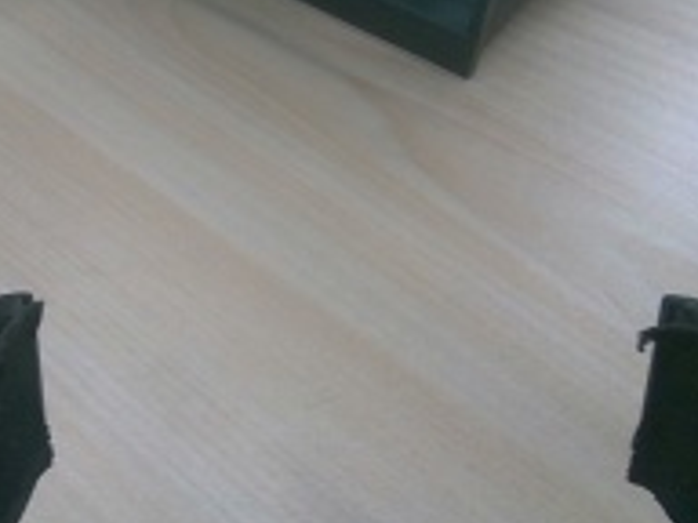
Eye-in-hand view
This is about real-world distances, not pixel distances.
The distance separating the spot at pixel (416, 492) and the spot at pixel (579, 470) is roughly 0.032 m.
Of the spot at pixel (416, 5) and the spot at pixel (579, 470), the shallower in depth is the spot at pixel (579, 470).
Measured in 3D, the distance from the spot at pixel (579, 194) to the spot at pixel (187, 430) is 0.116 m.
